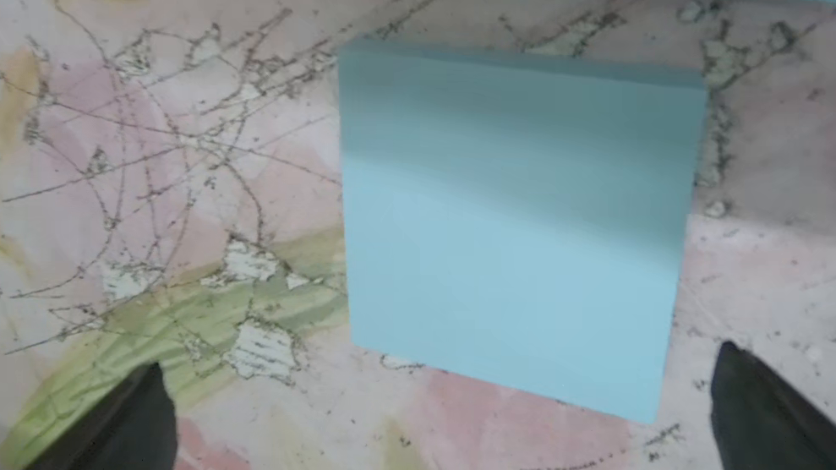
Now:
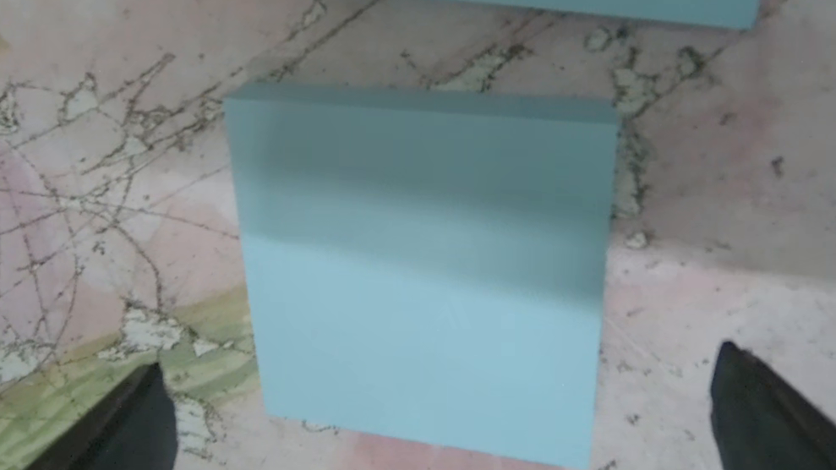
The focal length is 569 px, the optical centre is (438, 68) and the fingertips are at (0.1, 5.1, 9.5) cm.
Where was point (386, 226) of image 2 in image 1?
[476, 177]
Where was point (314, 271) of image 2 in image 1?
[406, 215]
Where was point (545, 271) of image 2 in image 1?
[628, 230]
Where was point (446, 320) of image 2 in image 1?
[526, 271]
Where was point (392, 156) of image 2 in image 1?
[487, 111]
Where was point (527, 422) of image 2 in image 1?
[596, 374]
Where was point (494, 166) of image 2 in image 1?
[583, 126]
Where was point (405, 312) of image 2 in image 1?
[487, 260]
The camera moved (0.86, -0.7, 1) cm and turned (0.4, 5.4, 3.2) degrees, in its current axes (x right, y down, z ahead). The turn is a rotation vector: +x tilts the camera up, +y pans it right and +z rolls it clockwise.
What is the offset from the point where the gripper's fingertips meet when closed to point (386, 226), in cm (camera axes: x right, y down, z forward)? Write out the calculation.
In image 1: (476, 177)
Lens distortion: small
Corrected for the turn = (476, 177) rotated by (-0.4, -5.4, -3.2) degrees = (428, 180)
Shift in y = 180 − 226 = -46 px
Pixels from centre = 180 − 68 = 112 px
Depth = (focal length × move down − pixels from centre × move ahead) / shift = (569 × (-0.7) − 112 × 1) / (-46) = (-398.3 − 112) / (-46) = -510.3 / (-46) = 11.1 cm
Right of the camera ≈ -1.0 cm
Down from the camera ≈ 2.9 cm
From the fingertips = (right, down, depth) − fingertips = (-1.0, 2.9, 11.1) − (0.1, 5.1, 9.5) = (-1.1, -2.2, 1.6) cm
Between the fingers? no
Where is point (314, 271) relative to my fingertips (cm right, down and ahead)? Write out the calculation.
In image 1: (406, 215)
Lens distortion: small
Corrected for the turn = (406, 215) rotated by (-0.4, -5.4, -3.2) degrees = (360, 224)
Shift in y = 224 − 271 = -47 px
Pixels from centre = 224 − 68 = 156 px
Depth = (focal length × move down − pixels from centre × move ahead) / shift = (569 × (-0.7) − 156 × 1) / (-47) = (-398.3 − 156) / (-47) = -554.3 / (-47) = 11.8 cm
Right of the camera ≈ -2.6 cm
Down from the camera ≈ 3.9 cm
From the fingertips = (right, down, depth) − fingertips = (-2.6, 3.9, 11.8) − (0.1, 5.1, 9.5) = (-2.7, -1.2, 2.3) cm
Between the fingers? no
